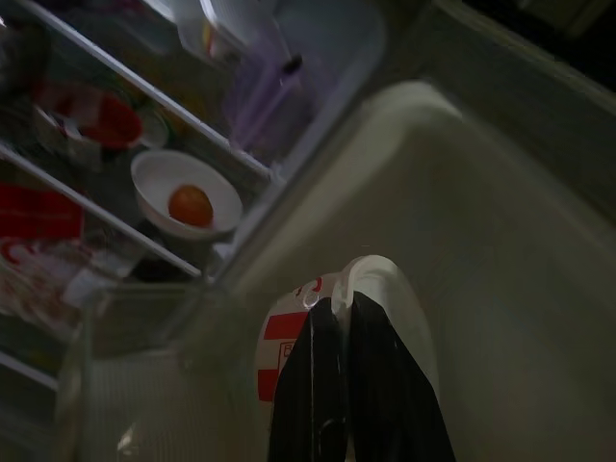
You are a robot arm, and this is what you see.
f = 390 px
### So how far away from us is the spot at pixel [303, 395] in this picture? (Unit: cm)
Roughly 7cm.

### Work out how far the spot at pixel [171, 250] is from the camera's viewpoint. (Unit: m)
Roughly 0.45m.

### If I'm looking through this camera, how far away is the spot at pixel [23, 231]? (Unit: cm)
Roughly 43cm.

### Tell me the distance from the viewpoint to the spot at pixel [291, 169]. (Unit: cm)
Roughly 36cm.

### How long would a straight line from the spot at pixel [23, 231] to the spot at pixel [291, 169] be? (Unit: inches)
Roughly 12in.

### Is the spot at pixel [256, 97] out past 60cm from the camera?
No.

